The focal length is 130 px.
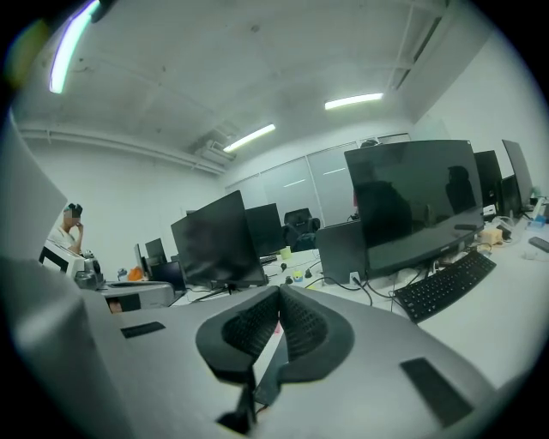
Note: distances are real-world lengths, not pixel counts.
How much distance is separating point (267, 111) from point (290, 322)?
3789mm

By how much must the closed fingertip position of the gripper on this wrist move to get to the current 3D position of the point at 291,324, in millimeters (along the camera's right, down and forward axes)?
(18, 26, -24)

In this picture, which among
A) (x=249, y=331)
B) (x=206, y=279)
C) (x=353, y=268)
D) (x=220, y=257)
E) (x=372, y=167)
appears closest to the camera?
(x=249, y=331)

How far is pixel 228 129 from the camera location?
2.94 metres

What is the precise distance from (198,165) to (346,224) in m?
3.65

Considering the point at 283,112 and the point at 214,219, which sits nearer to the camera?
the point at 214,219

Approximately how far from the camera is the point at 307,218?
5.304ft

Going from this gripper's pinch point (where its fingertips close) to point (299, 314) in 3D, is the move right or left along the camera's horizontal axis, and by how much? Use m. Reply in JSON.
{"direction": "right", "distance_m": 0.022}

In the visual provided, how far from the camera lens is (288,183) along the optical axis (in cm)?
317.6

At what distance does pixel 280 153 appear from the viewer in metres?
3.20

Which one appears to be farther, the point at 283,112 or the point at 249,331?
the point at 283,112

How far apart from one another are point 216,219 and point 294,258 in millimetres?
753

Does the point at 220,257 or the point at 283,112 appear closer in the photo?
the point at 220,257

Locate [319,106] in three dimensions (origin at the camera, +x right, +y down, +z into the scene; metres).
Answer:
(1.137, -2.982, 2.721)

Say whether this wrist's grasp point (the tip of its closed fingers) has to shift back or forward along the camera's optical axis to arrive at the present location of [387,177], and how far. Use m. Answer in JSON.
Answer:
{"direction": "forward", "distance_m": 0.188}

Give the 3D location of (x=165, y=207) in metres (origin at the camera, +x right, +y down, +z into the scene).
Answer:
(-2.392, -0.244, 2.296)

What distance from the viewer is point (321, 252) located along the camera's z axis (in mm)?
508

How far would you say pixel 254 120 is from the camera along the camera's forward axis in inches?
113.55

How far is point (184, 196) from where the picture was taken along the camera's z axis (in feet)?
9.14

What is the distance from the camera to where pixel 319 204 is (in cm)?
295.6

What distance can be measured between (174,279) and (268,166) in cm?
321.2

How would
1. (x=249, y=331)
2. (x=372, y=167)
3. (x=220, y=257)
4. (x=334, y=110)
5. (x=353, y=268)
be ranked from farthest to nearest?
(x=334, y=110) > (x=220, y=257) > (x=353, y=268) > (x=372, y=167) > (x=249, y=331)

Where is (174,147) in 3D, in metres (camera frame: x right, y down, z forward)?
(-2.659, -1.865, 2.634)

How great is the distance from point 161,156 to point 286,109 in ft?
10.21

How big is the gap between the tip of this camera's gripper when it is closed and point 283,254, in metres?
1.03

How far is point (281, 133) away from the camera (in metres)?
3.13

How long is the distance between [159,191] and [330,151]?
399.9cm
